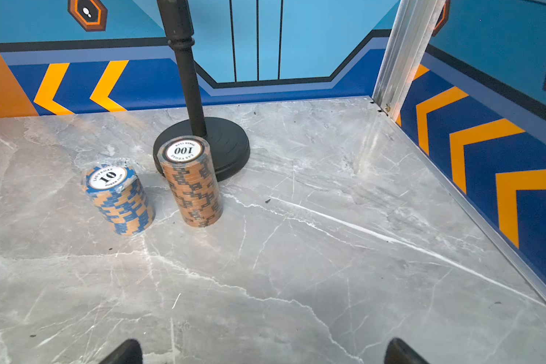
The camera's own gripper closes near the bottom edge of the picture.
1. Which direction, up or down in its own view, must the hand go to point right at the poker chip at (111, 184)?
up
2. How far should the hand move laterally to line up with the poker chip at (111, 184)? [millimetres]
left by 115 mm
3. Is the gripper going to be short of the poker chip at (111, 184) even after moving 300 mm in the direction it points? (Y/N)
N
